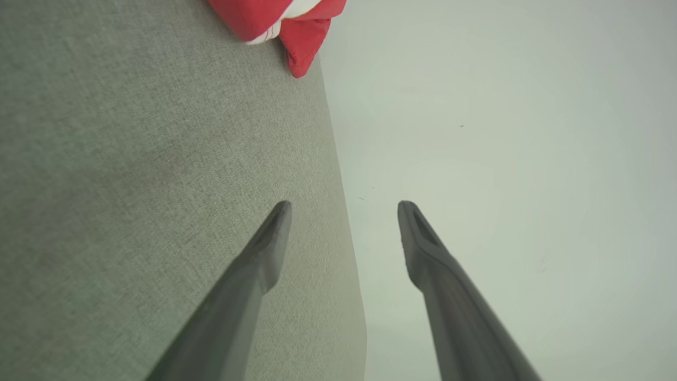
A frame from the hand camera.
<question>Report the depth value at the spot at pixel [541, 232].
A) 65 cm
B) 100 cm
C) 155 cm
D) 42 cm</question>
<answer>A) 65 cm</answer>
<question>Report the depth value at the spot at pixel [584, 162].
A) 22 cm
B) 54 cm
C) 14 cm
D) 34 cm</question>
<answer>B) 54 cm</answer>
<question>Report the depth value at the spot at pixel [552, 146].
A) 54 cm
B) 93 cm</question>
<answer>A) 54 cm</answer>
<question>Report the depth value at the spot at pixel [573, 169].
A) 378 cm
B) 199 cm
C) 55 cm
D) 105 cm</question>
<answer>C) 55 cm</answer>
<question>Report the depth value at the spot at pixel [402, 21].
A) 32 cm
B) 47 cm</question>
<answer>B) 47 cm</answer>
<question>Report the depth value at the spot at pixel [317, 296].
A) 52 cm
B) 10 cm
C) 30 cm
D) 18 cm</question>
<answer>C) 30 cm</answer>
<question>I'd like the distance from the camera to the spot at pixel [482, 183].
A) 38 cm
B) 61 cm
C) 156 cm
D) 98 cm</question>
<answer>B) 61 cm</answer>
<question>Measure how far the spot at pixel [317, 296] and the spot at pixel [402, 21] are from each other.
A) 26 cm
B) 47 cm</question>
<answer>B) 47 cm</answer>
